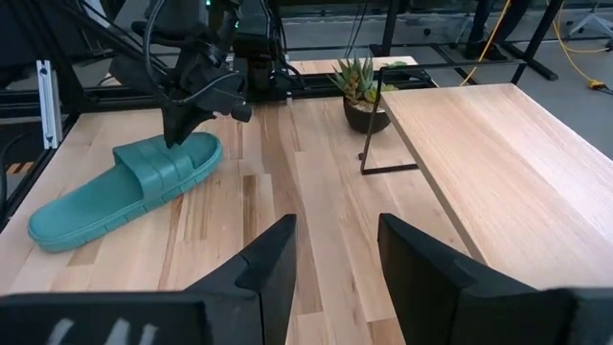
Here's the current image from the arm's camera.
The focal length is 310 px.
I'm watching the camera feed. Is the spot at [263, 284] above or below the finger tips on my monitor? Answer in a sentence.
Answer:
The spot at [263, 284] appears below the finger tips in the photo.
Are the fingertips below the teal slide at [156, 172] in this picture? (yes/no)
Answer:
Yes.
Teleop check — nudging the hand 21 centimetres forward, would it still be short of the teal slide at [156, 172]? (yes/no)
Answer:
Yes.
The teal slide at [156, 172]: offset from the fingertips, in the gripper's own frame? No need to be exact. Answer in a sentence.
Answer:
It's 22 centimetres to the left, 9 centimetres down and 29 centimetres forward in the gripper's frame.
